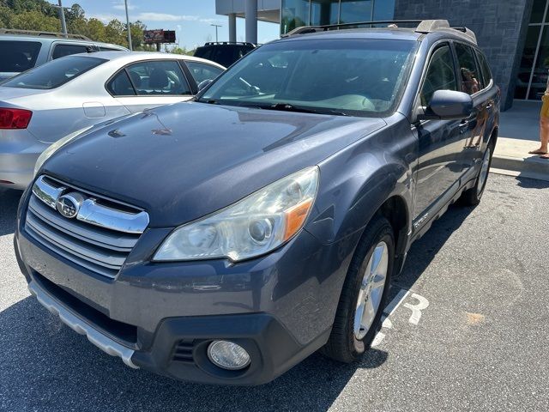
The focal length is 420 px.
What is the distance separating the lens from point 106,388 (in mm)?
2074

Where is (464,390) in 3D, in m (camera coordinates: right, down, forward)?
(0.95, 0.92, 2.10)

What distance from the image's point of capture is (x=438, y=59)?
306cm

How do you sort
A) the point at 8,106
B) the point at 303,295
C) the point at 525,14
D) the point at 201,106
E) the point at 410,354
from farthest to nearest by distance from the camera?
the point at 525,14, the point at 8,106, the point at 201,106, the point at 410,354, the point at 303,295

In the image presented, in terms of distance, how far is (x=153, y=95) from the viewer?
4883 mm

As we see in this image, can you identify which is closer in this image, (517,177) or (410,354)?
(410,354)

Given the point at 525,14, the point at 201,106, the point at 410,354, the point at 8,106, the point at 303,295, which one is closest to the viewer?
the point at 303,295

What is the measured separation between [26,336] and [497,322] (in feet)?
9.45

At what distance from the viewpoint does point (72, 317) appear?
185 centimetres

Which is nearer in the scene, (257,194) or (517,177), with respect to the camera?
(257,194)

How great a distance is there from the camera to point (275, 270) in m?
1.51

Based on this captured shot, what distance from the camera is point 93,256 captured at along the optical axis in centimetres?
171

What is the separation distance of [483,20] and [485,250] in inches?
422

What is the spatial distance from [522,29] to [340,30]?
444 inches

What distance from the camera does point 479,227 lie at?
167 inches

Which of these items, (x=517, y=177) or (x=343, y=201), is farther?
(x=517, y=177)

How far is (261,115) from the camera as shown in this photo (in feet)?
8.20

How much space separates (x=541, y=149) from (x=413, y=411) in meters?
6.28

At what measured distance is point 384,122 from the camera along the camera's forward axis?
230 centimetres

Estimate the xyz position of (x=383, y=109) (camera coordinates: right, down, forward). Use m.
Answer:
(0.64, -0.57, 2.46)

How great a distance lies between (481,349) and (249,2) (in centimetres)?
2112

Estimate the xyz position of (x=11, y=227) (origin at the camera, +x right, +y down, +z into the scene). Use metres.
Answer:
(-2.46, 0.20, 3.92)

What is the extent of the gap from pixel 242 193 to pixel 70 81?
3.48 metres
